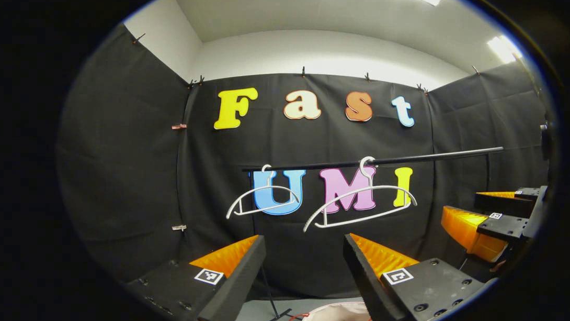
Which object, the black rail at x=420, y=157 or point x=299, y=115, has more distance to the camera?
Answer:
point x=299, y=115
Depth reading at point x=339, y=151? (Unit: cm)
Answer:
98.9
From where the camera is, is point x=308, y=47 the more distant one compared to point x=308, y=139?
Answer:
yes
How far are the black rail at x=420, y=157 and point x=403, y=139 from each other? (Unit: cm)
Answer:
81.8
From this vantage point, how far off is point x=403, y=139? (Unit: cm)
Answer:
95.9
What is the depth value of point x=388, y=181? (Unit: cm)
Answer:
90.0
